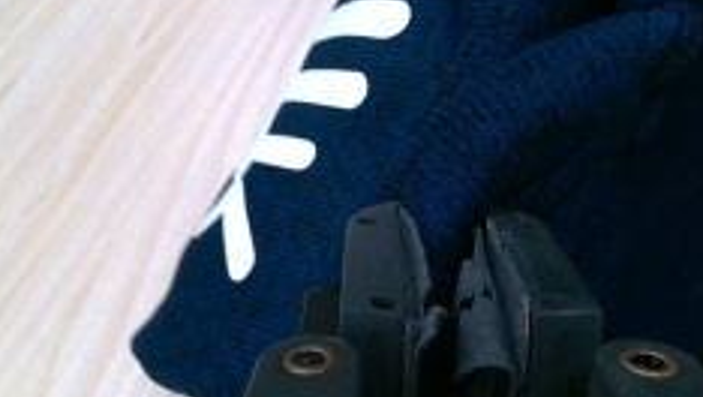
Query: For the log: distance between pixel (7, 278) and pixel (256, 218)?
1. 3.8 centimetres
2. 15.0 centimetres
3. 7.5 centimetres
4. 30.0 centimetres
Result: 2. 15.0 centimetres
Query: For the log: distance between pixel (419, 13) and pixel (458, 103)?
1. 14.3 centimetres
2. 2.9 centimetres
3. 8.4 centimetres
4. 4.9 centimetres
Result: 4. 4.9 centimetres
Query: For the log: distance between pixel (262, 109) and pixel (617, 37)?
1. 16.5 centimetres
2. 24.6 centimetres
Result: 1. 16.5 centimetres
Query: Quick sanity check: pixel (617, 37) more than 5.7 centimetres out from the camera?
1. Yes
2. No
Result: 1. Yes
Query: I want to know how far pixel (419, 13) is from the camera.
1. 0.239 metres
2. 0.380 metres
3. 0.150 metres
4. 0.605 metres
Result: 3. 0.150 metres
